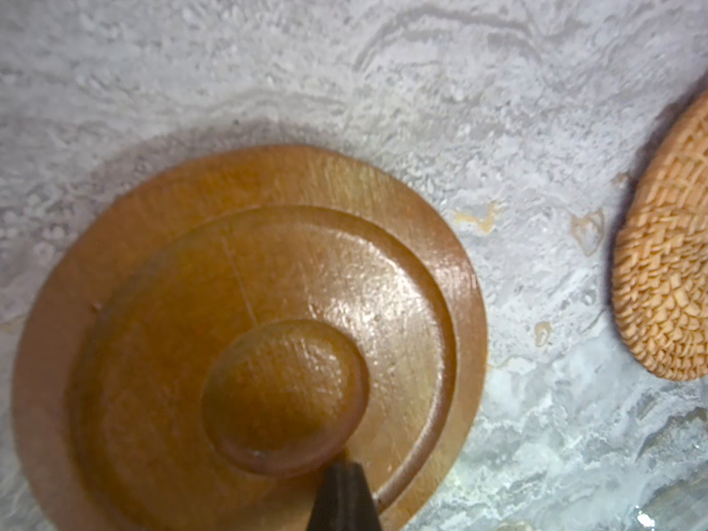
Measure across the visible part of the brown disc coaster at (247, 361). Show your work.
Actual span ≈ 10.6 cm
Opposite edges: (28, 479), (466, 256)
Span in pixels = √((466 − 28)² + (479 − 256)²) = 492 px
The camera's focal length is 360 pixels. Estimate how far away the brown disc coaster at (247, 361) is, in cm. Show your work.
Depth = focal length × actual span ÷ span in pixels = 360 × 10.6 ÷ 492 = 7.8 cm
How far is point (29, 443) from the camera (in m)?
0.070
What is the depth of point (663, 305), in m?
0.126
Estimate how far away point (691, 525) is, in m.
0.190
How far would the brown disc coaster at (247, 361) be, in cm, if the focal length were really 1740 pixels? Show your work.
Depth = focal length × actual span ÷ span in pixels = 1740 × 10.6 ÷ 492 = 37.5 cm
